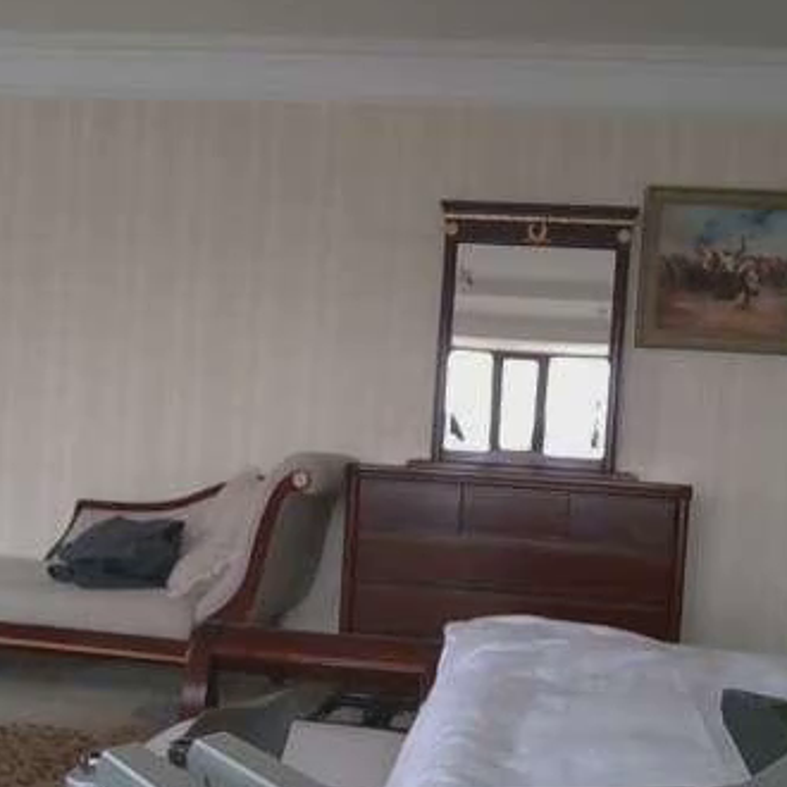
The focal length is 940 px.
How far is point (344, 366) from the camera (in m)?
3.71
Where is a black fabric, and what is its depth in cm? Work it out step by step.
Location: (125, 552)
Edges: (53, 553), (177, 553)
Span in the image = 177 - 53 = 124 px
Real span ~ 45.1 cm
Distance from the camera = focal length * real span / span in the image = 940 * 45.1 / 124 = 341.9 cm
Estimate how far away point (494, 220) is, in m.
3.55
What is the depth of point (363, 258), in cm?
369.5
